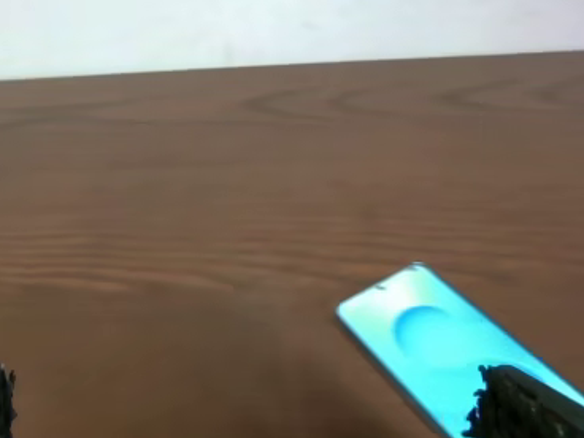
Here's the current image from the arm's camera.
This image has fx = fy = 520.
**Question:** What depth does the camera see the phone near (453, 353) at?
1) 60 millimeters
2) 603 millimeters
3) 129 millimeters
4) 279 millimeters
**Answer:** 4) 279 millimeters

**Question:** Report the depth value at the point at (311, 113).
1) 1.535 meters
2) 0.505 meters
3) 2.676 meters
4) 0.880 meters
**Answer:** 2) 0.505 meters

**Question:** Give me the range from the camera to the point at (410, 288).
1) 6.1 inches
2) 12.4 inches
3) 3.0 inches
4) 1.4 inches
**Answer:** 2) 12.4 inches

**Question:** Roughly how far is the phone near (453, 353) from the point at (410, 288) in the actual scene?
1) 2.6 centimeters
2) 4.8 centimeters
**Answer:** 2) 4.8 centimeters

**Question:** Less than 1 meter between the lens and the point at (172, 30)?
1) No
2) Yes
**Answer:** 2) Yes

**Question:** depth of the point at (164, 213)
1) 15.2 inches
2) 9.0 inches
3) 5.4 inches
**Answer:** 1) 15.2 inches

